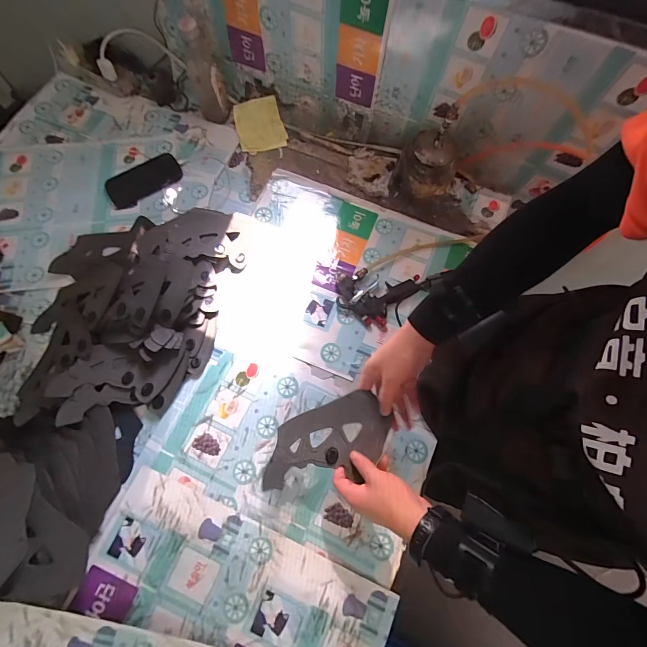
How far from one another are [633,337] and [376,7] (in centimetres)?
68.8

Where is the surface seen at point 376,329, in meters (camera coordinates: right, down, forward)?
(0.107, 0.011, 0.680)

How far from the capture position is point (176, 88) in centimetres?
88.5

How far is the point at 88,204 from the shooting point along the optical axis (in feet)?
2.59

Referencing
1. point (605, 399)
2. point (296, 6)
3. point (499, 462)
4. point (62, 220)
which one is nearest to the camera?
point (605, 399)

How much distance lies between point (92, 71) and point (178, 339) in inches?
32.15

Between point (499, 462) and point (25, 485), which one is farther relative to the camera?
point (25, 485)

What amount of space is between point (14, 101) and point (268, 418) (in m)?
1.72

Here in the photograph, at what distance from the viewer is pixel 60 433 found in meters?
0.58

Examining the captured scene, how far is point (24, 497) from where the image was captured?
0.52 m

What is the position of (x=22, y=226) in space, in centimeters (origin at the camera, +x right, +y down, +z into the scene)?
(-68.6, -22.2, 77.1)

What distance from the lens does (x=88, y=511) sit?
56.1 cm

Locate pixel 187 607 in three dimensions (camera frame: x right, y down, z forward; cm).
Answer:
(-21.5, 44.8, 53.3)

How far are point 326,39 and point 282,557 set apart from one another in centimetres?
97.5

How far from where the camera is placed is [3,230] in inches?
30.07

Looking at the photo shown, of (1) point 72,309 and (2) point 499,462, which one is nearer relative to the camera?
(2) point 499,462

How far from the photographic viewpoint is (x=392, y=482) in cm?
43.6

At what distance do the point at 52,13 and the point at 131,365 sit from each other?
46.30 inches

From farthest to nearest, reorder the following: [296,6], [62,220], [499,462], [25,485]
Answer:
1. [62,220]
2. [296,6]
3. [25,485]
4. [499,462]

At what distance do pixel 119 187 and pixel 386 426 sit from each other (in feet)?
2.62

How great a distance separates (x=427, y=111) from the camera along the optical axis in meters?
0.73

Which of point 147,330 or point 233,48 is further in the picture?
point 233,48

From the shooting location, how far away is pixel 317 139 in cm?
84.4
